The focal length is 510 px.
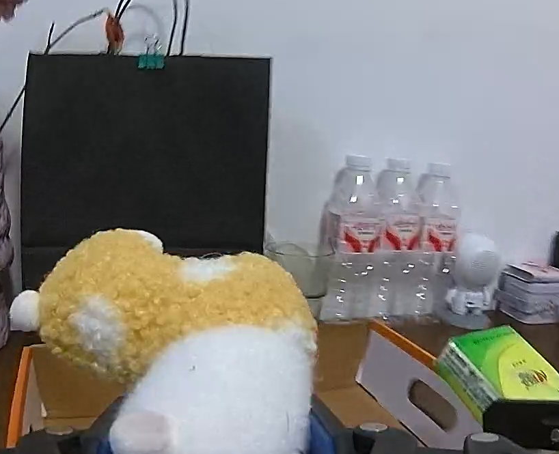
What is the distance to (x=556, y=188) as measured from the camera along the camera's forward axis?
2.621 feet

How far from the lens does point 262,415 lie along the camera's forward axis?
117 millimetres

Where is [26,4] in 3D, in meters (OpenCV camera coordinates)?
(-0.291, -0.278, 0.519)

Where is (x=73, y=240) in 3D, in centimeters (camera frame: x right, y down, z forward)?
(-20.7, 1.1, 48.6)

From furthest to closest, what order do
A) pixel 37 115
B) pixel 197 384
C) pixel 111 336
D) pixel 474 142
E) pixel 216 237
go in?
pixel 474 142 > pixel 216 237 > pixel 37 115 > pixel 111 336 > pixel 197 384

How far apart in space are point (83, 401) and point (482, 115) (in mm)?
667

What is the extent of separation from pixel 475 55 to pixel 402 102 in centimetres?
15.6

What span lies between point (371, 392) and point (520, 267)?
0.424 m

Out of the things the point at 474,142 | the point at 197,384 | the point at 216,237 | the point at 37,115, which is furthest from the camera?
the point at 474,142

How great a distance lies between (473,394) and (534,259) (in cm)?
71.9

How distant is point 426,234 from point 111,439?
0.621 meters

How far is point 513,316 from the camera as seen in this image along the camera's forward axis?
2.485ft

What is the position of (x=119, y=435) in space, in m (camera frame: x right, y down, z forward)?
(-0.035, 0.046, 0.103)

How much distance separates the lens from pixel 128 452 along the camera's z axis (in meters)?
0.101

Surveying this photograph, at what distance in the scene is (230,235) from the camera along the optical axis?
20.79 inches

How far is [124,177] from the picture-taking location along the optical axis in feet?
1.622

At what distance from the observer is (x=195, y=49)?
594mm

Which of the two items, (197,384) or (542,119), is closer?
(197,384)

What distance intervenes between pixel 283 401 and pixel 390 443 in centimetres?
3.5

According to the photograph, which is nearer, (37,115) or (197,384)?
(197,384)

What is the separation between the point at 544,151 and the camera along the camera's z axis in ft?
2.548

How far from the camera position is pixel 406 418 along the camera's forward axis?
429mm

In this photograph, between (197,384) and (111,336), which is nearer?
(197,384)
